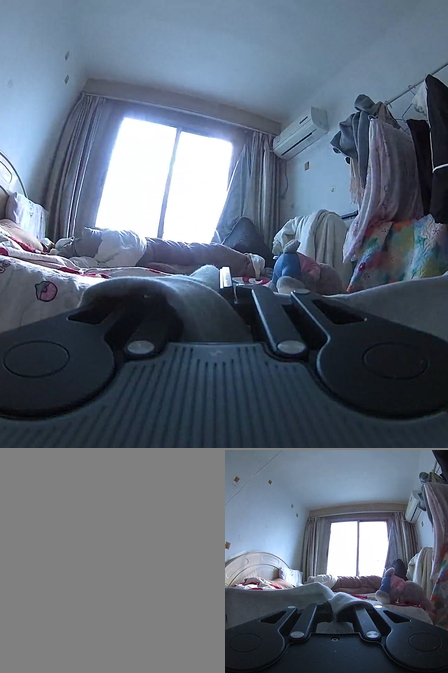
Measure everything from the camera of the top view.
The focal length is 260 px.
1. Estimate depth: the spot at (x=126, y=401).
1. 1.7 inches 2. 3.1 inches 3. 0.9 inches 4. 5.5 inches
1
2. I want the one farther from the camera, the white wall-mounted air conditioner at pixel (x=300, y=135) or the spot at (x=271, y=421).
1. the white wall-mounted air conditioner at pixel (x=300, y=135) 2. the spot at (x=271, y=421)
1
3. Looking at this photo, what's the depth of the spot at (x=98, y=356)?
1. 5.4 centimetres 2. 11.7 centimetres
1
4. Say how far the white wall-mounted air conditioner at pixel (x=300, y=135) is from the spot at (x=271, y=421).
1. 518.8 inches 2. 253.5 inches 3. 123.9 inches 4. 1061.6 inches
3
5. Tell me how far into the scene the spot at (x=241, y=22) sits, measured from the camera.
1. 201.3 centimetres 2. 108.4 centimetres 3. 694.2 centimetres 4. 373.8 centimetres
1
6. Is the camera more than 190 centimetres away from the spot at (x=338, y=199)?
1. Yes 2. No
1
